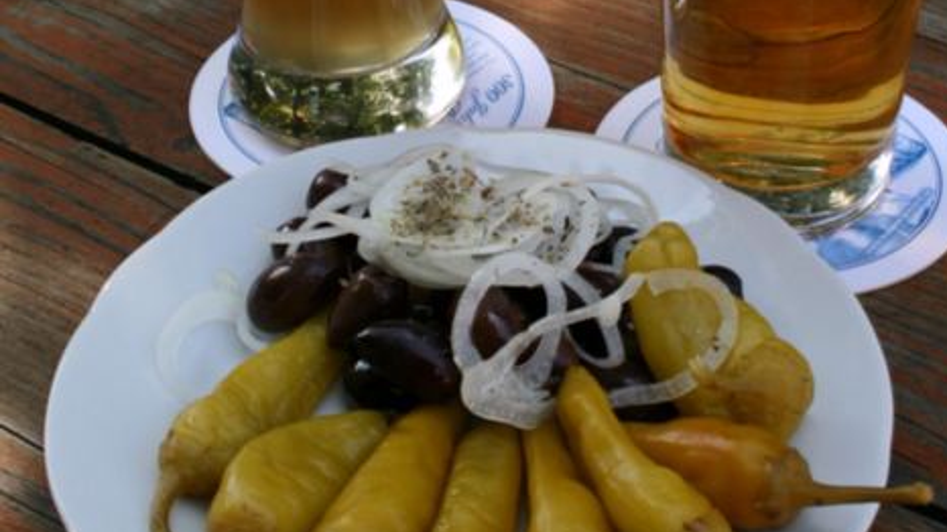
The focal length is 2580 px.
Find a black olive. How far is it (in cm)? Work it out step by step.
Pixel: (411, 358)
Edge pixels: (360, 331), (458, 386)
Span in pixels = √((458 − 360)² + (386 − 331)²) = 112 px
Real span ≈ 2.6 cm
Distance from the camera = focal length × real span / span in pixels = 2580 × 2.6 / 112 = 59.9 cm
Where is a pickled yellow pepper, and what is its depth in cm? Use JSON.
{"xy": [659, 512], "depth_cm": 56.9}
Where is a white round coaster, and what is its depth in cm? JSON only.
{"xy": [889, 220], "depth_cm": 71.5}
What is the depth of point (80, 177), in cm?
73.3
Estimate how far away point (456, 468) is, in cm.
59.5
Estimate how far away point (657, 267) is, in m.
0.623
